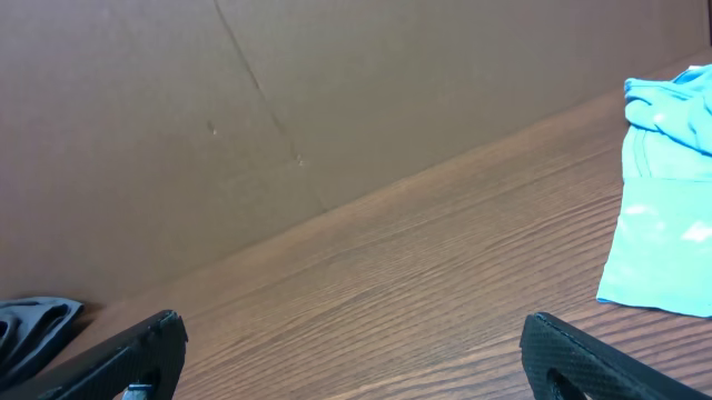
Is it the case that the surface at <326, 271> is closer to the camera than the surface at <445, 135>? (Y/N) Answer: Y
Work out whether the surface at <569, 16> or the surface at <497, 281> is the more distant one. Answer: surface at <569, 16>
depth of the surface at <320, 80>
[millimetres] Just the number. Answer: 564
